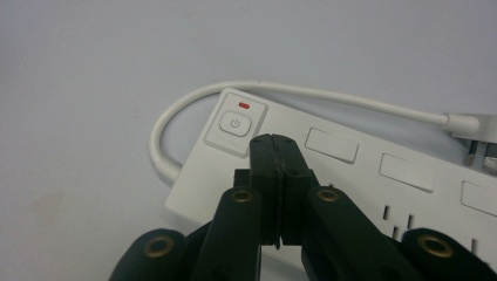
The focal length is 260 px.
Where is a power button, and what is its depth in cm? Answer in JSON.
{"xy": [233, 124], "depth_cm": 15.7}
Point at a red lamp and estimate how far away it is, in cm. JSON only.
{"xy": [244, 105], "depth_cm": 16.2}
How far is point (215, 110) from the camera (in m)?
0.164
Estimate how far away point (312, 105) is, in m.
0.191
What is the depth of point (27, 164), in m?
0.180
